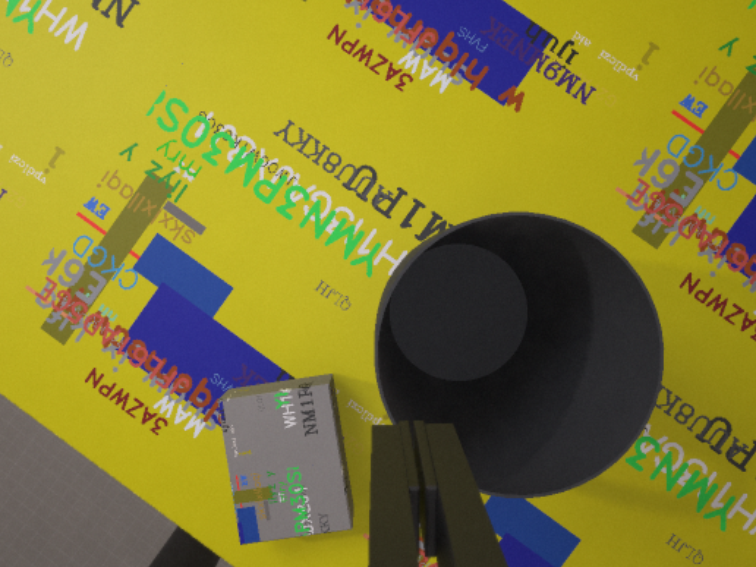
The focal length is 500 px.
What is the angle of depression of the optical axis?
Approximately 86 deg.

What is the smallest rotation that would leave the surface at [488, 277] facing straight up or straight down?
Approximately 0 deg.

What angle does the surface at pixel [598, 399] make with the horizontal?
Approximately 89 deg.

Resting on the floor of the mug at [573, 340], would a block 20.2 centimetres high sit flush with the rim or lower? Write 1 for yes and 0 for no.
0

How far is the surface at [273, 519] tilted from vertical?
Approximately 90 deg.

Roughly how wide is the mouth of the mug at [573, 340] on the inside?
Approximately 8.5 centimetres.

